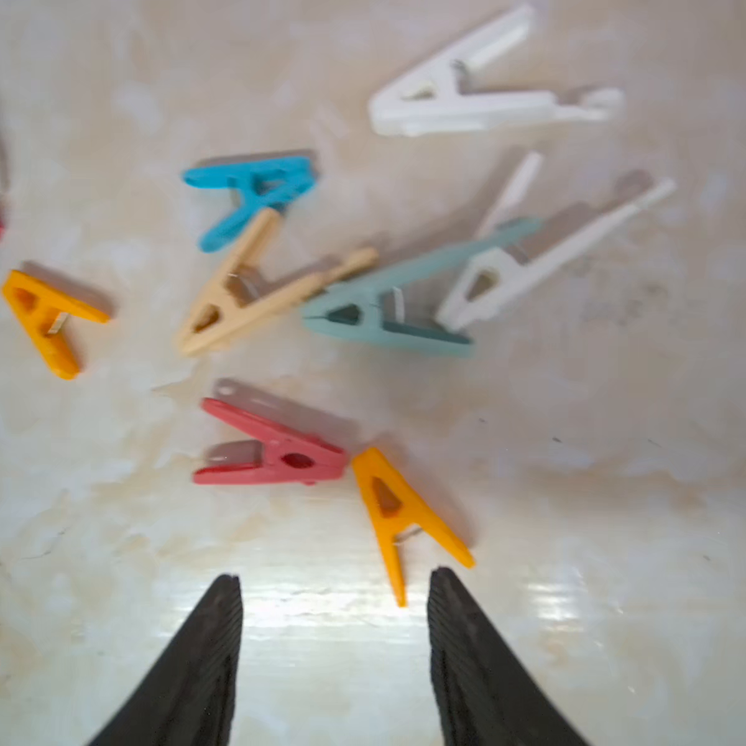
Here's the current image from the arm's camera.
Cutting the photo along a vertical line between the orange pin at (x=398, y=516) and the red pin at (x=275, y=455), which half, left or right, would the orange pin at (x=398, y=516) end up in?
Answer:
right
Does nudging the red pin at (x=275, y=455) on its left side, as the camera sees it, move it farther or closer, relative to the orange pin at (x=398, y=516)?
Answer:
closer
